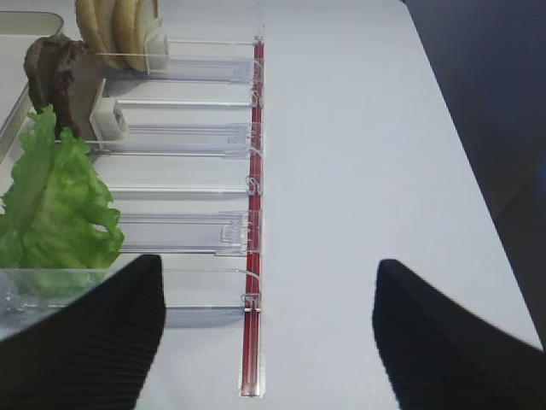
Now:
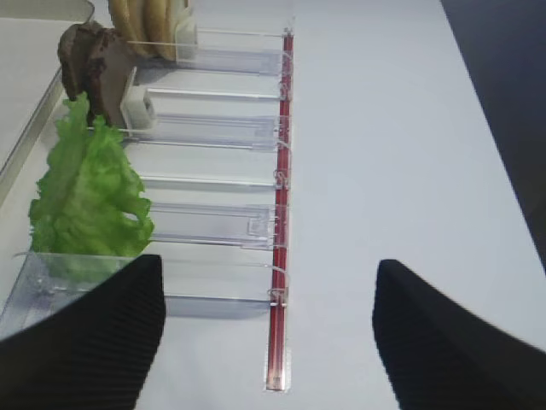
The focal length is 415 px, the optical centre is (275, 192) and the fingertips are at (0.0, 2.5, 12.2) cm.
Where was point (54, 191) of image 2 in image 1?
[20, 206]
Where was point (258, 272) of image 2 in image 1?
[231, 278]
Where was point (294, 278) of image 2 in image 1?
[268, 283]
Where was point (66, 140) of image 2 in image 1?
[32, 153]
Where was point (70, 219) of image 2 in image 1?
[38, 234]
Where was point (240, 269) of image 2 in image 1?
[213, 276]
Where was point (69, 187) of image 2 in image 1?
[37, 201]
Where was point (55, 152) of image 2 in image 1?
[20, 165]
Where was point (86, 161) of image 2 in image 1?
[53, 173]
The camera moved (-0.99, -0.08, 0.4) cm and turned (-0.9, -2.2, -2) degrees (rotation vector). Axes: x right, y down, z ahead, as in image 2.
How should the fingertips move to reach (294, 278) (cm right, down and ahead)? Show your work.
Same point in image 1: (268, 283)
Lens distortion: small
With the camera's turn undone = (268, 283) rotated by (0.9, 2.2, 2) degrees = (281, 276)
Shift in x = 281 − 294 = -13 px
Pixels from centre = 281 − 275 = 6 px
Depth = (focal length × move right − pixels from centre × move ahead) ÷ shift = (415 × (-0.99) − 6 × 0.4) ÷ (-13) = (-410.85 − 2.4) ÷ (-13) = -413.25 ÷ (-13) = 31.8 cm
Right of the camera = (x − centre x) × depth ÷ focal length = (294 − 275) × 31.8 ÷ 415 = 1.5 cm
Down from the camera = (y − centre y) × depth ÷ focal length = (278 − 192) × 31.8 ÷ 415 = 6.6 cm
From the fingertips = (right, down, depth) − fingertips = (1.5, 6.6, 31.8) − (0.0, 2.5, 12.2) = (1.5, 4.1, 19.6) cm
If I closed now, would that point be between the fingertips? no
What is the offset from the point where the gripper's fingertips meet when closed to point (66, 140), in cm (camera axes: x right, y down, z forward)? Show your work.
Same point in image 1: (32, 153)
Lens distortion: small
With the camera's turn undone = (32, 153) rotated by (0.9, 2.2, 2) degrees = (54, 139)
Shift in x = 54 − 66 = -12 px
Pixels from centre = 54 − 275 = -221 px
Depth = (focal length × move right − pixels from centre × move ahead) ÷ shift = (415 × (-0.99) − (-221) × 0.4) ÷ (-12) = (-410.85 − (-88.4)) ÷ (-12) = -322.45 ÷ (-12) = 26.9 cm
Right of the camera ≈ -13.4 cm
Down from the camera ≈ -3.3 cm
From the fingertips = (right, down, depth) − fingertips = (-13.4, -3.3, 26.9) − (0.0, 2.5, 12.2) = (-13.4, -5.8, 14.7) cm
If I closed now, would that point be between the fingertips? no
